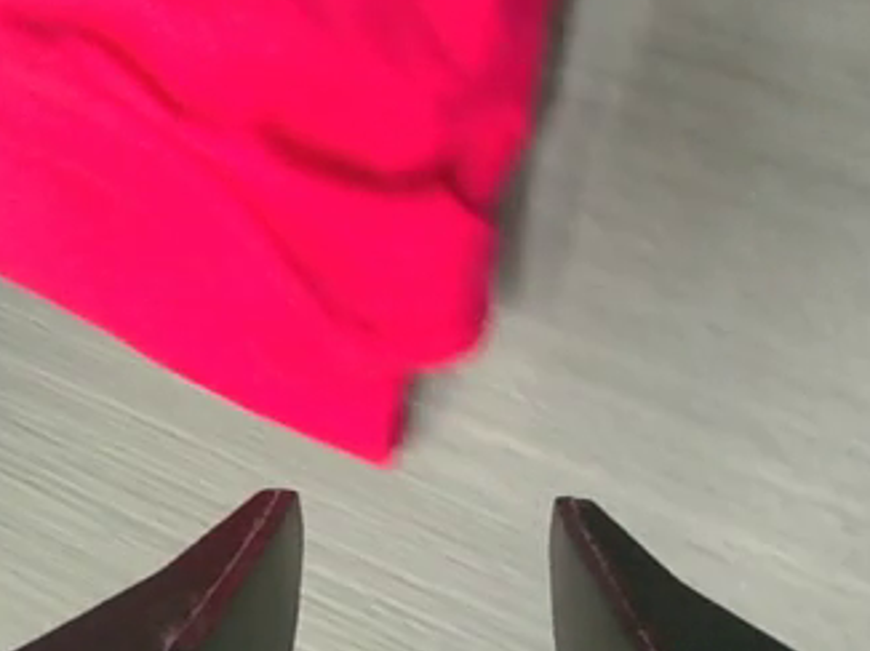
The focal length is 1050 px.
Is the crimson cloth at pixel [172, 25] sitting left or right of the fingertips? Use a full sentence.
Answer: To bring the tool in line with the crimson cloth at pixel [172, 25], nudge it left.
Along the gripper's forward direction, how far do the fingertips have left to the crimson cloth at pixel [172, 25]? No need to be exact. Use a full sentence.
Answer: The crimson cloth at pixel [172, 25] lies ahead of the gripper tips, along the gripper axis, by 4 in.
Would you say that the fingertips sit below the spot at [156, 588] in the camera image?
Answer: No.
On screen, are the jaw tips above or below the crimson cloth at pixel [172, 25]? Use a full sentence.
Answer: The jaw tips appear below the crimson cloth at pixel [172, 25] in the image.
